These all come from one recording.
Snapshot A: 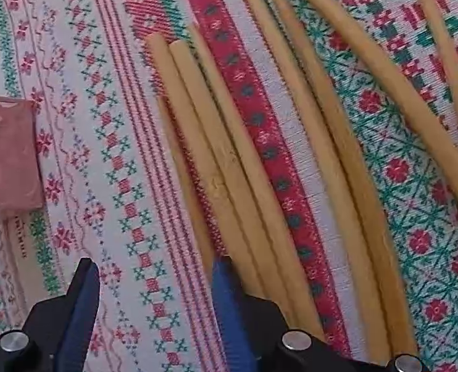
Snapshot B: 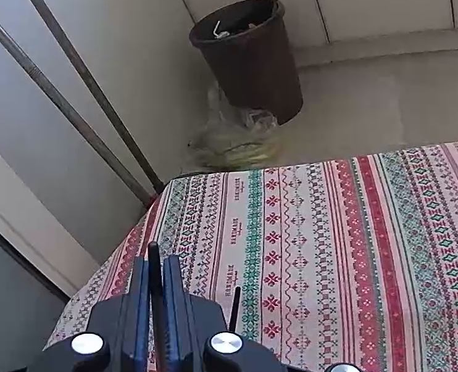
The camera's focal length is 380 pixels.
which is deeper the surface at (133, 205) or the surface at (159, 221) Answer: the surface at (133, 205)
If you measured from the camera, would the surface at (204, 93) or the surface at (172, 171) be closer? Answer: the surface at (172, 171)
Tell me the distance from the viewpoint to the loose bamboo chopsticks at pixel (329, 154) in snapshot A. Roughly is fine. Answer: 11 cm
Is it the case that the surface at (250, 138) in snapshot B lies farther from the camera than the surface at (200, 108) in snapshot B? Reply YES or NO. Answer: NO
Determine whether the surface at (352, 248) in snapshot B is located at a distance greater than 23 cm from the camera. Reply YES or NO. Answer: YES
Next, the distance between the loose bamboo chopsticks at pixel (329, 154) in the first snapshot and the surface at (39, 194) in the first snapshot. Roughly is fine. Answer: 16 cm
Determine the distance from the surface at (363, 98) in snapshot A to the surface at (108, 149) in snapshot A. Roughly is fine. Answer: 11 cm
